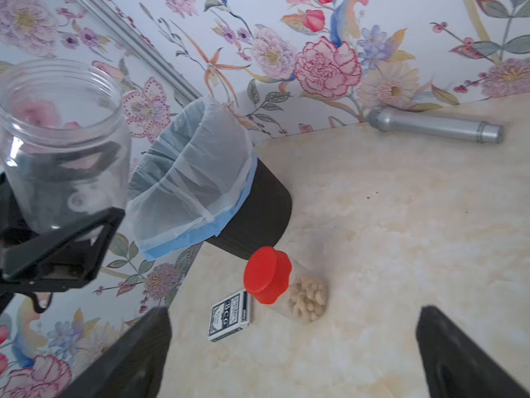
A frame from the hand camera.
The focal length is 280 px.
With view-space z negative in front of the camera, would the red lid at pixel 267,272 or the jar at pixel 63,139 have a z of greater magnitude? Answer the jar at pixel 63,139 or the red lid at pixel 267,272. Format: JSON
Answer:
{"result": "the red lid"}
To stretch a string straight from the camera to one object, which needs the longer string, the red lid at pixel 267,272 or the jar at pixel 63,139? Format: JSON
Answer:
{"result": "the red lid"}
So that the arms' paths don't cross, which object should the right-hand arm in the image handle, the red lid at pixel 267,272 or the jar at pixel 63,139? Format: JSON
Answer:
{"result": "the red lid"}
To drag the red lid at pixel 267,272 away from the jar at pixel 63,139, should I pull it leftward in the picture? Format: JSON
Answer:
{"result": "no"}
